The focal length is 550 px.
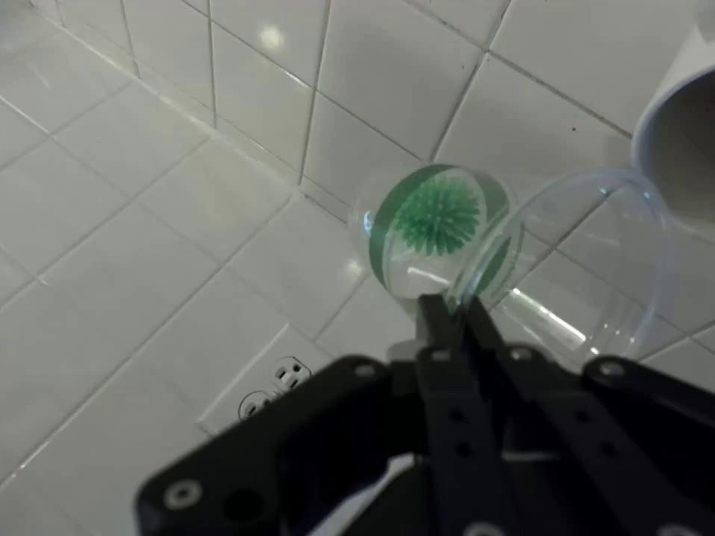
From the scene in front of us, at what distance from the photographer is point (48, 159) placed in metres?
0.543

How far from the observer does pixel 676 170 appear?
225 millimetres

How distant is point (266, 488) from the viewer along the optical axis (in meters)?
0.088

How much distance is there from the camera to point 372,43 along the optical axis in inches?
14.95

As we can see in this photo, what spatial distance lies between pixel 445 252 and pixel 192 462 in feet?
0.405

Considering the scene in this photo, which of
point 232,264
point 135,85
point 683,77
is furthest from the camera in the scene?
point 135,85

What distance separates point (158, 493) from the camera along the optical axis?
8.5cm

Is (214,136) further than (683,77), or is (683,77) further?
(214,136)

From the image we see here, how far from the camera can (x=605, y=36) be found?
28.7 centimetres

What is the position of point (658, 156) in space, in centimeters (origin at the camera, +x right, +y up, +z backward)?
(12.0, 4.5, -21.9)

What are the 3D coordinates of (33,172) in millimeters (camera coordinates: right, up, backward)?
(-318, 94, -533)

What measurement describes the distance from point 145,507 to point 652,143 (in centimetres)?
21.5

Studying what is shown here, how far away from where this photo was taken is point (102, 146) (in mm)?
561

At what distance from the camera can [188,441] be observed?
0.436 meters

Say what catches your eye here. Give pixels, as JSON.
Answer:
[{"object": "clear cup", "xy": [560, 316]}]

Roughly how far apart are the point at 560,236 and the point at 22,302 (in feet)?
1.459

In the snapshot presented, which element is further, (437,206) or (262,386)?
(262,386)
